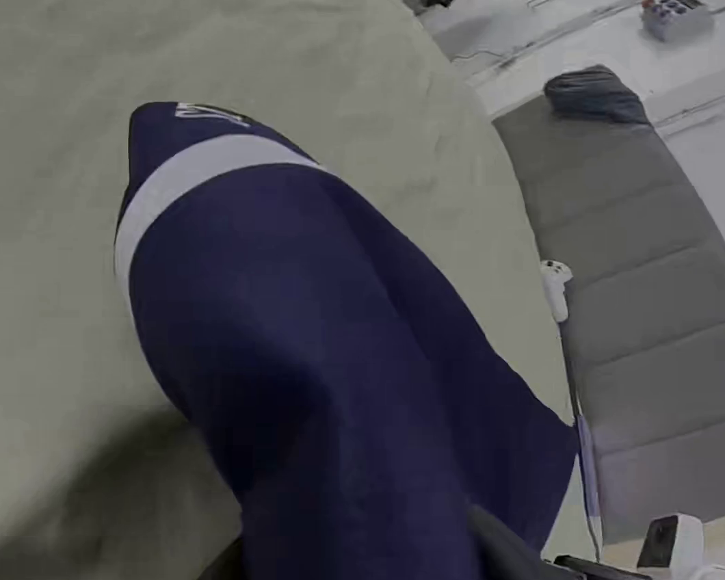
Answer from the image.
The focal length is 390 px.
Compute the norm of the vector from point column 516, row 72 to point column 439, row 83.
[A] 323.4 centimetres
[B] 203.6 centimetres
[C] 513.7 centimetres
B

Compute the norm of the vector from point column 328, row 76 to point column 697, row 450.
[A] 69.3 centimetres
[B] 38.4 centimetres
[C] 21.3 centimetres
A

Compute the norm of the vector from point column 659, row 356 to point column 695, row 112.
[A] 330.4 centimetres
[B] 180.6 centimetres
B

For this image, determine the depth of point column 516, row 72.
[A] 211.1 centimetres
[B] 101.7 centimetres
[C] 23.6 centimetres
[D] 49.0 centimetres
A

Determine whether point column 659, row 356 is positioned at a distance of less than 30 centimetres from the camera.
[A] Yes
[B] No
B

Depth check: is point column 439, row 83 in front of point column 695, row 112 from the camera's point of view?
[A] Yes
[B] No
A

Give me the depth of point column 697, row 450.
[A] 41.8 centimetres
[B] 85.7 centimetres
A

